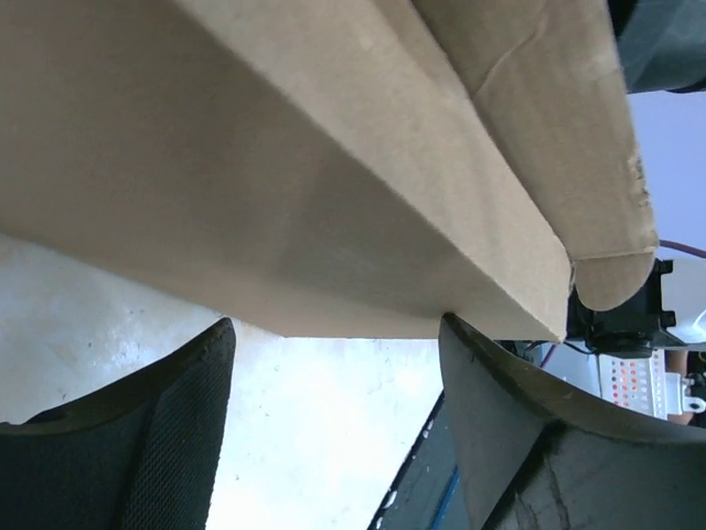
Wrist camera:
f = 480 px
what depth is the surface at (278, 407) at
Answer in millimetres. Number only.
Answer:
238
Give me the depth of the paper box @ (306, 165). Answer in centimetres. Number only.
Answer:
7.6
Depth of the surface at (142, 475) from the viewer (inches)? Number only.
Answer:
3.0
